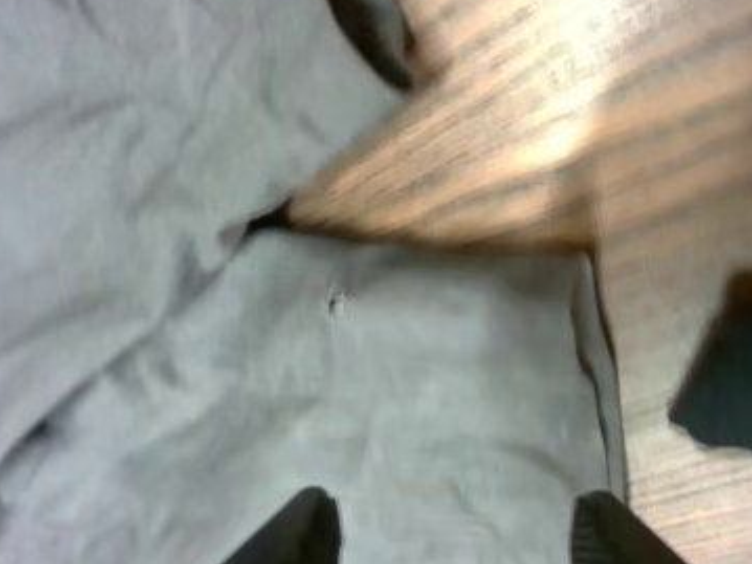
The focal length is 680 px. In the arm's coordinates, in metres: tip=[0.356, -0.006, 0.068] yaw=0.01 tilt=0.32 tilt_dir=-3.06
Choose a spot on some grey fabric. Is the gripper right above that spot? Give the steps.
Grey fabric: at (89, 370)
Where the gripper would land: (555, 294)
Error right in the picture ~ -0.155 m
Error up in the picture ~ -0.056 m
Picture right, in the arm's axes = (cos(yaw), sin(yaw)) = (cos(0.01), sin(0.01)) = (1.000, 0.010)
Picture up, in the arm's axes = (-sin(yaw), cos(yaw)) = (-0.010, 1.000)
Move = error right * picture right + error up * picture up = -0.155 * (1.000, 0.010) + (-0.056) * (-0.010, 1.000) = (-0.154, -0.058) m
Goal = tip + move = (0.356, -0.006) + (-0.154, -0.058) = (0.202, -0.064) m
Distance to move = sqrt((-0.154)**2 + (-0.058)**2) = 0.165 m
Lined up (within 0.02 m)? 0.165 >= 0.02, so no
